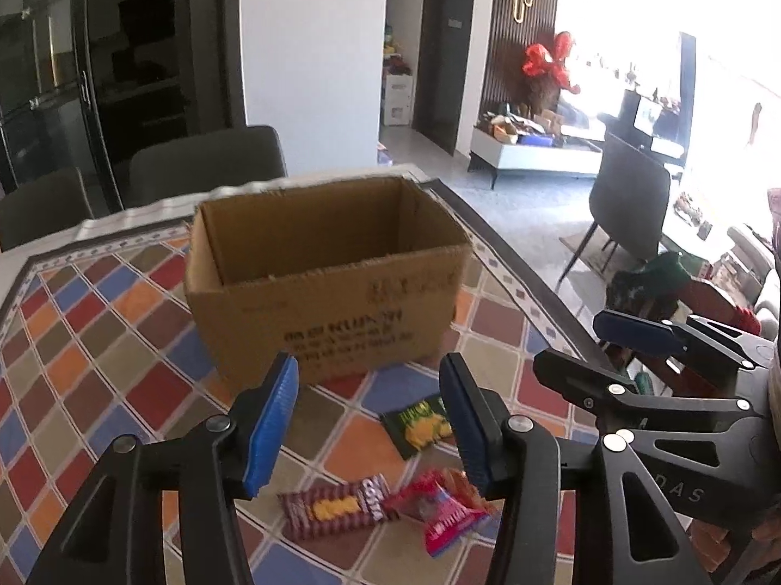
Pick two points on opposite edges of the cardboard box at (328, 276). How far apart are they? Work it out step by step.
Actual size ≈ 19.7 cm
Edges: (316, 185), (342, 375)
Apparent size = √((342 − 316)² + (375 − 185)²) = 192 px
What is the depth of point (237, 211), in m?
0.326
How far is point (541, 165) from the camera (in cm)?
229.3
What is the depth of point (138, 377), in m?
0.309
